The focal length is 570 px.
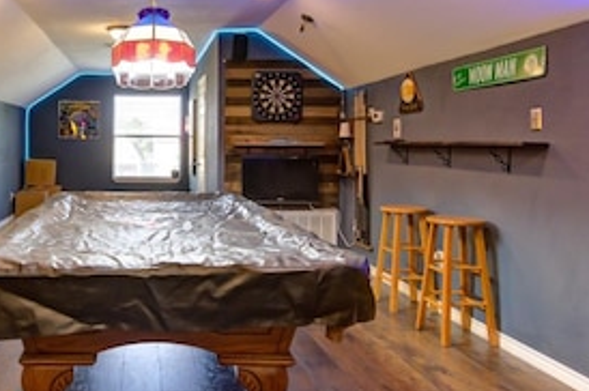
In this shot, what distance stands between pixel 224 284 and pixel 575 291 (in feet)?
7.64

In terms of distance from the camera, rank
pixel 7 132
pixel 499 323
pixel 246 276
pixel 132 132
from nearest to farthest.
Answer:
pixel 246 276 → pixel 499 323 → pixel 7 132 → pixel 132 132

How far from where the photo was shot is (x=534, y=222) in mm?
3898

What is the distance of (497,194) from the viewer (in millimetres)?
4201

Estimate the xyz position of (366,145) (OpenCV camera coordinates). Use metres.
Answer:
(0.64, -0.53, 6.08)

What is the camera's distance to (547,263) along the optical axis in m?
3.81

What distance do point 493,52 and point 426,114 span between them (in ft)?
3.04

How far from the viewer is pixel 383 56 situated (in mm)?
5248

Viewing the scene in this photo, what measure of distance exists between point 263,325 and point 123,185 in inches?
324

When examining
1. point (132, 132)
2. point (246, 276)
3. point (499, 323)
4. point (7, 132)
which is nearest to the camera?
point (246, 276)

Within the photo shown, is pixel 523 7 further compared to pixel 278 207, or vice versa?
pixel 278 207

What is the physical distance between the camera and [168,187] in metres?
10.1

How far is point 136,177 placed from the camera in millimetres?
9842

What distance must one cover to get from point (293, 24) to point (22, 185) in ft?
19.2

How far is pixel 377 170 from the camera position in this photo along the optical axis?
5961 mm

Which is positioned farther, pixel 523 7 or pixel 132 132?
pixel 132 132

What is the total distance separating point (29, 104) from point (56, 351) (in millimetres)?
8031

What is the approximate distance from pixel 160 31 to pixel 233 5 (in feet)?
8.10

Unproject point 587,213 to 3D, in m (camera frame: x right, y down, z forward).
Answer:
(1.45, 0.07, 3.51)

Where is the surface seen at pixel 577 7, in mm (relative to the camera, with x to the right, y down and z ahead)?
(1388, -996, 3346)

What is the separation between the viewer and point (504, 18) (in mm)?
3777

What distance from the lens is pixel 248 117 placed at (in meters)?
6.60

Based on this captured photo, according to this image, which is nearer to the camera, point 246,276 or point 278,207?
point 246,276
